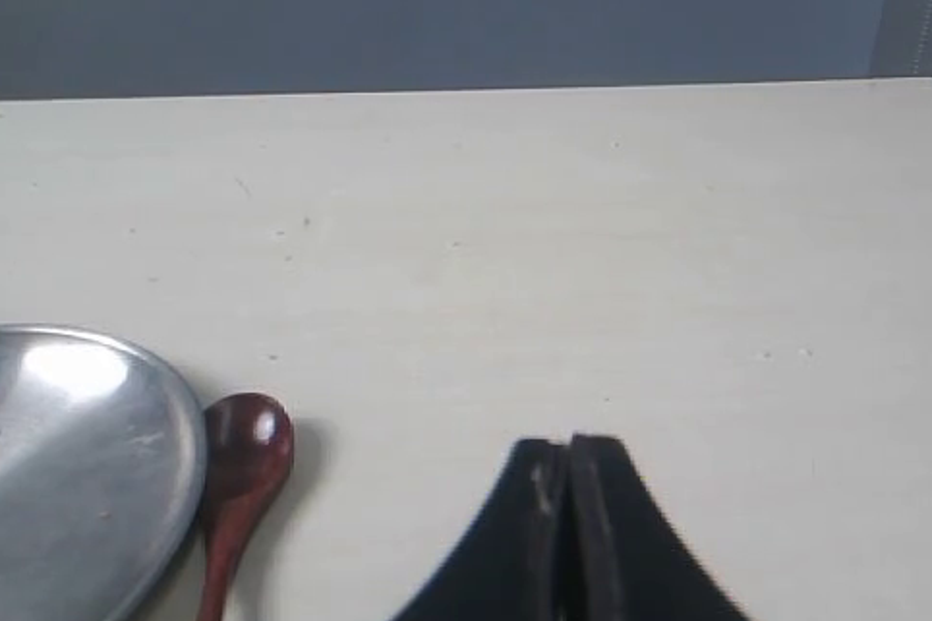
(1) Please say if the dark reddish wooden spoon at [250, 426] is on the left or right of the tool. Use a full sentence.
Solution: To grasp the dark reddish wooden spoon at [250, 426], the jaws have to slide left.
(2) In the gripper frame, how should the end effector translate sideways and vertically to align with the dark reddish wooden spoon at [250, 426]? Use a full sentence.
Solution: It's 120 millimetres left and 116 millimetres down in the gripper's frame.
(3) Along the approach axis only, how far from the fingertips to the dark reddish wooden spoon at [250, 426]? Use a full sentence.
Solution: Moving straight along its axis, the tool tip reaches the level of the dark reddish wooden spoon at [250, 426] after 215 millimetres.
